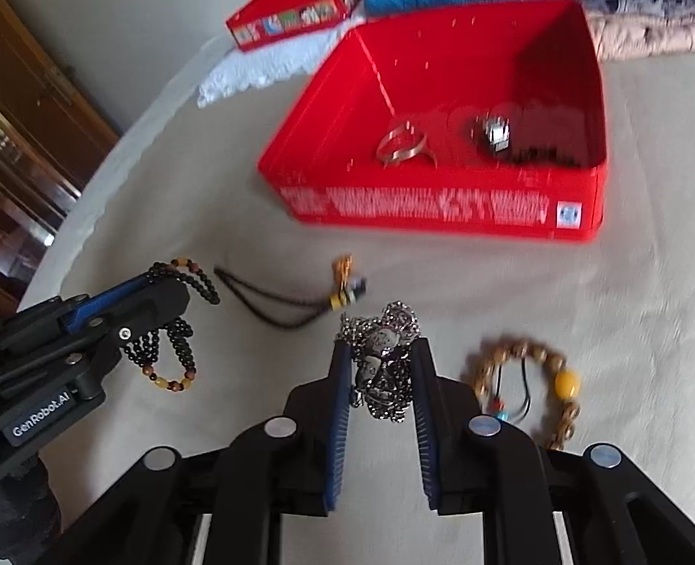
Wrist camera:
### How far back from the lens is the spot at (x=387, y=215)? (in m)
0.284 m

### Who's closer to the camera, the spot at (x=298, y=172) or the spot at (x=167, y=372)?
the spot at (x=298, y=172)

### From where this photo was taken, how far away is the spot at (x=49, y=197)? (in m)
2.858 m

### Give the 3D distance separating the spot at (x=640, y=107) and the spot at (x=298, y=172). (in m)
0.294 m

